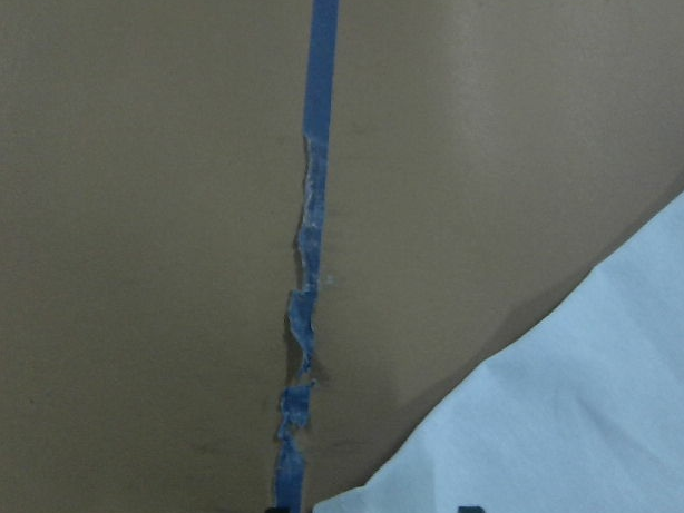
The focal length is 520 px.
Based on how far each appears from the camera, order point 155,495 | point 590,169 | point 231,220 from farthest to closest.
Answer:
point 590,169 > point 231,220 > point 155,495

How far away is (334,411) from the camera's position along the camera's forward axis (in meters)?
0.170

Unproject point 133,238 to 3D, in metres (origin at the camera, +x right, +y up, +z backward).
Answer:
(-0.070, 0.006, -0.173)

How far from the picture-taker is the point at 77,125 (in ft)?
0.587

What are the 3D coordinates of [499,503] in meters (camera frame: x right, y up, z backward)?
(0.052, -0.081, -0.171)

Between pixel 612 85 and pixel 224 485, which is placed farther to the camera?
pixel 612 85

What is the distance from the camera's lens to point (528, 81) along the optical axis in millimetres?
208

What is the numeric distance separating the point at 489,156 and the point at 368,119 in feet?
0.159

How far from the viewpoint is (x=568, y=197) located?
199mm

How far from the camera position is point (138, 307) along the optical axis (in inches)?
6.64

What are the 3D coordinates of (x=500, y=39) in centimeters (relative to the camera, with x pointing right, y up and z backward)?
(6.4, 8.8, -21.1)

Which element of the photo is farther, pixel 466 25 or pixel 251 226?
pixel 466 25

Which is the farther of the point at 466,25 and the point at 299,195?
the point at 466,25

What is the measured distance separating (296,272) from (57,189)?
0.085 m

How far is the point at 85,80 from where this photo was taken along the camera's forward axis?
183mm

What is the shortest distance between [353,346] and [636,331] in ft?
0.346

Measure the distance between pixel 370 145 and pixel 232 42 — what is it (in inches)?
2.54

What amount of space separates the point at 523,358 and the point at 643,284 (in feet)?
0.189

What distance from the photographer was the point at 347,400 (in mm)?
171

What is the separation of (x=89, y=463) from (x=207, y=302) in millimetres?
60

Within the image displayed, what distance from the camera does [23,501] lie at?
0.152m

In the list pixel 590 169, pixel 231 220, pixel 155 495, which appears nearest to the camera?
pixel 155 495

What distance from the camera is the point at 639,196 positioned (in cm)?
20.4
